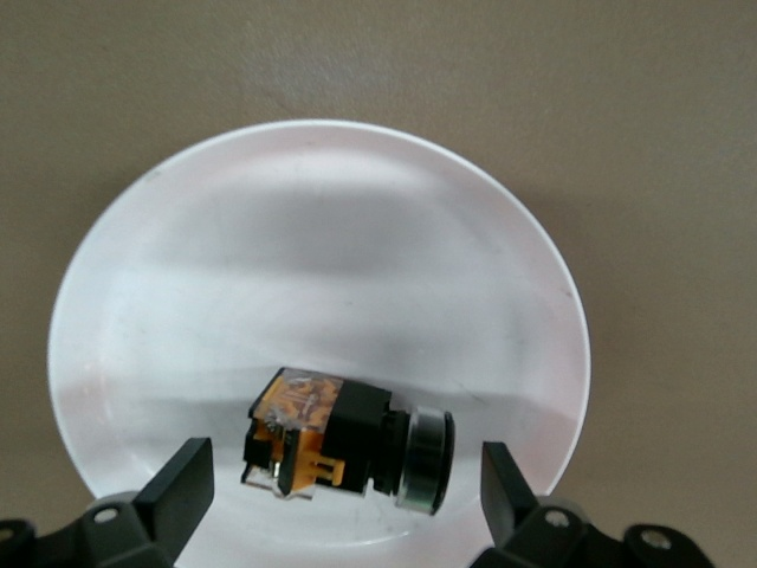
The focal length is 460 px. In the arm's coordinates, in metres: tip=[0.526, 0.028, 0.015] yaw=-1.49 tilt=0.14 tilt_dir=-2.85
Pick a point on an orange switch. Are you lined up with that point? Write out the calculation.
Orange switch: at (342, 444)
Going straight down, the gripper lands at: (351, 452)
Gap right in the picture ≈ -0.002 m
Gap up in the picture ≈ 0.015 m
Picture right, in the arm's axes = (cos(yaw), sin(yaw)) = (cos(-1.49), sin(-1.49)) = (0.081, -0.997)
Picture up, in the arm's axes = (-sin(yaw), cos(yaw)) = (0.997, 0.081)
Move = gap right * picture right + gap up * picture up = -0.002 * (0.081, -0.997) + 0.015 * (0.997, 0.081) = (0.015, 0.003) m
Goal = tip + move = (0.526, 0.028) + (0.015, 0.003) = (0.541, 0.031) m
Length of the move = sqrt(0.015^2 + 0.003^2) = 0.015 m
Lined up (within 0.02 m)? 0.015 < 0.02, so yes
